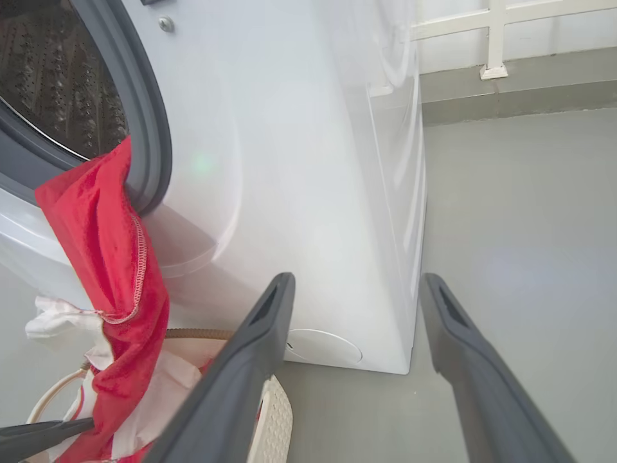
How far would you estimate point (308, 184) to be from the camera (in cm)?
21.0

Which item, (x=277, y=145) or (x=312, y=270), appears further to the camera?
(x=312, y=270)

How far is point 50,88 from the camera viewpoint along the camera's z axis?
0.508 meters

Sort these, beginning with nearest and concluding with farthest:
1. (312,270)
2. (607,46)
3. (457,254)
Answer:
1. (312,270)
2. (457,254)
3. (607,46)

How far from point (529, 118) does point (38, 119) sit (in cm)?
101.6

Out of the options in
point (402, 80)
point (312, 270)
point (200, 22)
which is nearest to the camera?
point (200, 22)

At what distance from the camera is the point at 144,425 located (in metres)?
0.345

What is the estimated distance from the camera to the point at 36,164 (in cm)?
38.1

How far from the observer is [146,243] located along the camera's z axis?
0.290 m

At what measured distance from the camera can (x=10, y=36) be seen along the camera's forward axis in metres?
0.457

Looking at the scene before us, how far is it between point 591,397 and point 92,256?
0.562 metres

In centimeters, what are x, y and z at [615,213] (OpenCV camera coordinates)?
(53.9, -3.2, 47.5)

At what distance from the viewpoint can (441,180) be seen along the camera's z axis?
2.273ft

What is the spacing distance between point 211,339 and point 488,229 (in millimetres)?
494

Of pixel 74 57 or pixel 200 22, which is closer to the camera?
pixel 200 22

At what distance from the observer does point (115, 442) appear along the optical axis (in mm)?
322

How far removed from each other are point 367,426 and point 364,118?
366 millimetres

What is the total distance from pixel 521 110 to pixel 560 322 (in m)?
0.623

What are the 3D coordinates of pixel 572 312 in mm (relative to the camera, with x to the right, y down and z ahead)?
(366, 113, 385)

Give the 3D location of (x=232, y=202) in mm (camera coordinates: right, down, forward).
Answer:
(-59, -23, 256)

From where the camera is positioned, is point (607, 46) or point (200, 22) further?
point (607, 46)

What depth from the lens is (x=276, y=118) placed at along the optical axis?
0.184 metres

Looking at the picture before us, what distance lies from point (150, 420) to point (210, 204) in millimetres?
253
